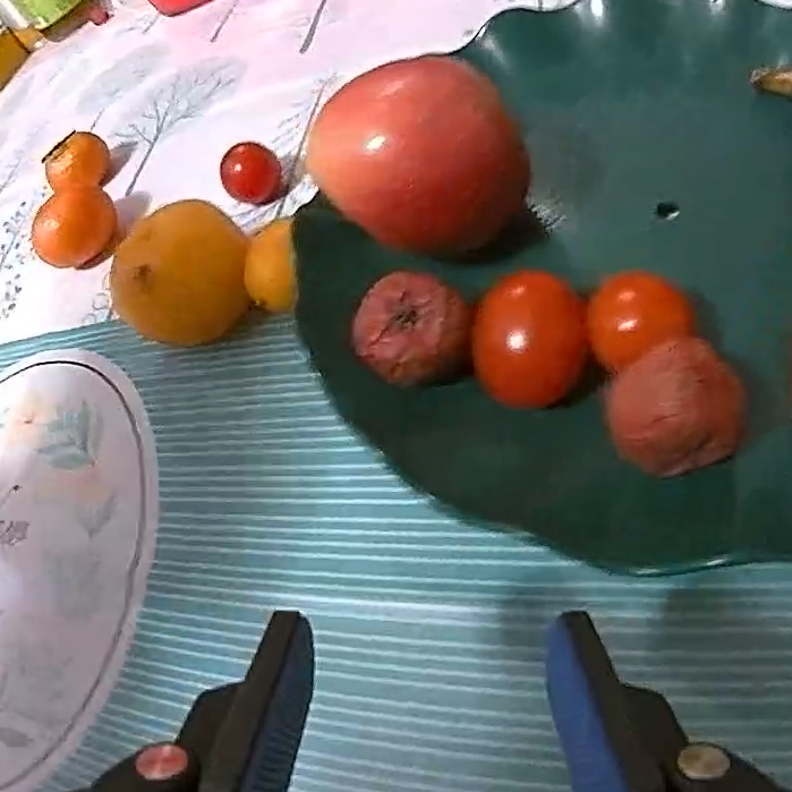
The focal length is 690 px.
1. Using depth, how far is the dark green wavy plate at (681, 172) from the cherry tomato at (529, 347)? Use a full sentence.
distance from the dark green wavy plate at (681, 172) to the cherry tomato at (529, 347) is roughly 9.8 centimeters
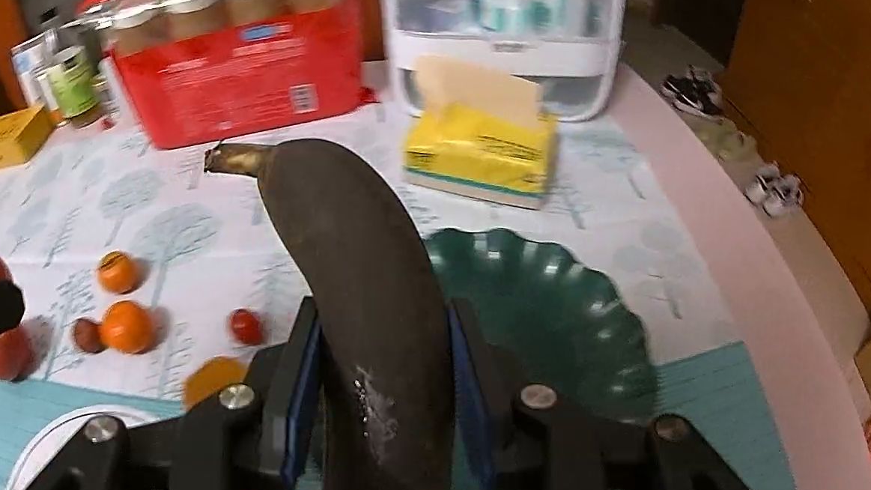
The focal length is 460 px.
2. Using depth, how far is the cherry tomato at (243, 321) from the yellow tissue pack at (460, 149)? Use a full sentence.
distance from the cherry tomato at (243, 321) to the yellow tissue pack at (460, 149) is roughly 23.3 centimeters
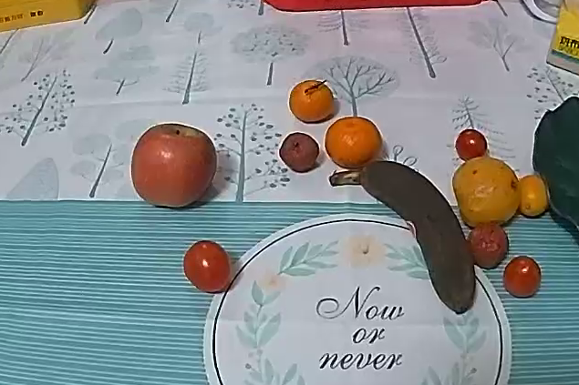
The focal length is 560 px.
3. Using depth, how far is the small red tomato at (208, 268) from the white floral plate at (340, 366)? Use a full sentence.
distance from the small red tomato at (208, 268) to the white floral plate at (340, 366) is roughly 11.0 centimeters
